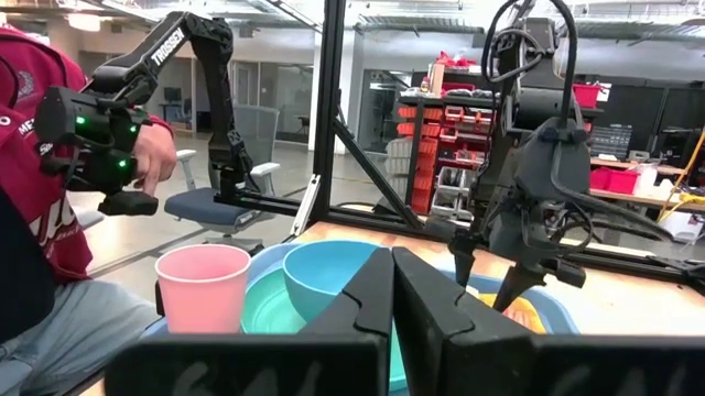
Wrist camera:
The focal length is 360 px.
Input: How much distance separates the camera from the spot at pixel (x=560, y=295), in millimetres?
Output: Close to 551 millimetres.
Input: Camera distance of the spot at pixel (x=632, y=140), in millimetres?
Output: 3552 millimetres from the camera.
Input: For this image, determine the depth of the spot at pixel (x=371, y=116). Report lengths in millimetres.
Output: Estimated at 4801 millimetres.
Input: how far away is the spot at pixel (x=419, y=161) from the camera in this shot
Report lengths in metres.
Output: The depth is 2.483 metres.
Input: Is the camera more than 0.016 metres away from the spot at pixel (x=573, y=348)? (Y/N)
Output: Y
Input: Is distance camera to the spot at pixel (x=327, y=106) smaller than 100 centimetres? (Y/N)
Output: Y
